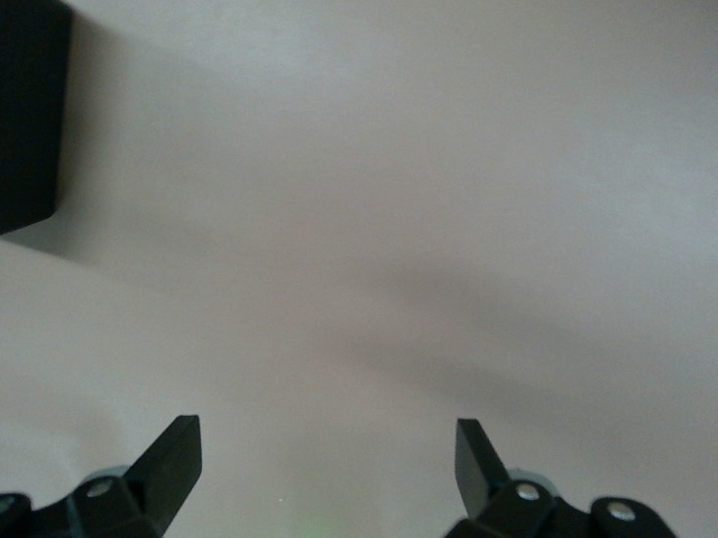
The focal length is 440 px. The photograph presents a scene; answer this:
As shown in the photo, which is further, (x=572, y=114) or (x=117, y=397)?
(x=117, y=397)

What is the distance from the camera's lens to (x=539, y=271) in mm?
475

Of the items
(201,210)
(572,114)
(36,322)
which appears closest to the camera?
(572,114)

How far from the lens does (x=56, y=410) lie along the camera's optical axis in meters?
0.545

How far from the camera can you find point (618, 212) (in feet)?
1.493

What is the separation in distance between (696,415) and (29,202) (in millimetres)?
779

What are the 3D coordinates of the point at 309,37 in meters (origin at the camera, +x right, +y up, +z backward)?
(-0.051, 0.228, -0.420)

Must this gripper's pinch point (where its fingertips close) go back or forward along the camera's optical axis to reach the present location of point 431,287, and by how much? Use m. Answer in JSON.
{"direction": "forward", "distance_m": 0.320}

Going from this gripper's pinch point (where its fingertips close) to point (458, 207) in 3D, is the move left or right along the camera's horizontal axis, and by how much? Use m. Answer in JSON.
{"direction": "right", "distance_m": 0.113}

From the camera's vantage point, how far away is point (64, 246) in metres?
0.486

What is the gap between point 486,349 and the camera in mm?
502

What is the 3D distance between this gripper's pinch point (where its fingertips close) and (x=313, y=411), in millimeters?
388

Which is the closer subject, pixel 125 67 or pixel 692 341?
pixel 125 67

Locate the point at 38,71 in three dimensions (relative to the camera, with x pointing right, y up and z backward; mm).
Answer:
(-299, 185, -399)

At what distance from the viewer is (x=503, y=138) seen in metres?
0.439

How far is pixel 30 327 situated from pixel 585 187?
651mm

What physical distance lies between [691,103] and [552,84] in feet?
0.455

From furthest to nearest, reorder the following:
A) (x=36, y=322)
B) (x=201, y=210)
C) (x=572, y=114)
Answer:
(x=36, y=322) → (x=201, y=210) → (x=572, y=114)

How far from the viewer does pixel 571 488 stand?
0.547 meters

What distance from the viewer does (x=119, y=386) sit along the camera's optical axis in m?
0.532

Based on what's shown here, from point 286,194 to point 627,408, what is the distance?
18.59 inches

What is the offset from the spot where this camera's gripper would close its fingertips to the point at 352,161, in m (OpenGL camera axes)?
(0.001, 0.173, -0.287)

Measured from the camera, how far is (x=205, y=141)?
17.74 inches

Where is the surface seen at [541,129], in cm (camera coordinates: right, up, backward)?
(18.1, 14.3, -43.6)

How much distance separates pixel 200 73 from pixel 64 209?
215mm

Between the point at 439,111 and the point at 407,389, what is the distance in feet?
1.033

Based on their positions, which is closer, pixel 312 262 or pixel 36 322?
pixel 312 262
